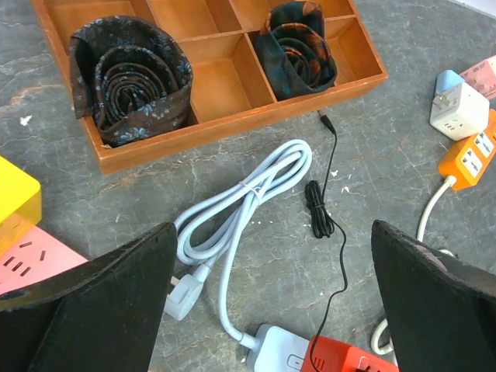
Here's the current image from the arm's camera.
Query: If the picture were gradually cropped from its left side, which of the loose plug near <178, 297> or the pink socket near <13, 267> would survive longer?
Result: the loose plug
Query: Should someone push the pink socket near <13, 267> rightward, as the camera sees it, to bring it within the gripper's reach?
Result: yes
